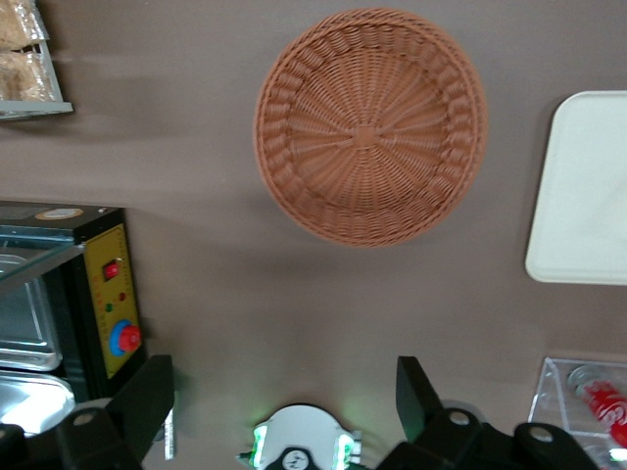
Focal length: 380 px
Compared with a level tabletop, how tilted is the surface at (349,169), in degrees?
Around 2 degrees
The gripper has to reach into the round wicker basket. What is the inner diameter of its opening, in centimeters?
Around 27.4 centimeters
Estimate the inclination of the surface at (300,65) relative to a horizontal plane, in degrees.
Around 57 degrees
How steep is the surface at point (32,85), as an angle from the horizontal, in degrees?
Around 15 degrees
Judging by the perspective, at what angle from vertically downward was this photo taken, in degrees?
Around 20 degrees
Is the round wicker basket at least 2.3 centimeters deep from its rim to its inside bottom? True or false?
True
